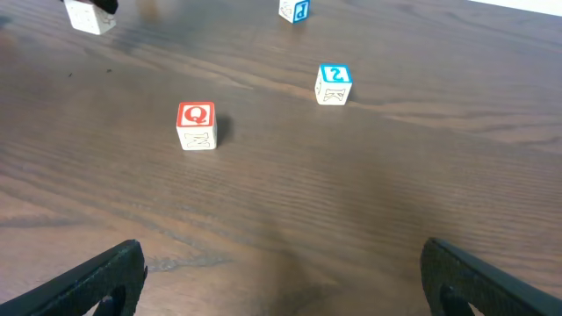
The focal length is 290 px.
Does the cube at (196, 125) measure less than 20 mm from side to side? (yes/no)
No.
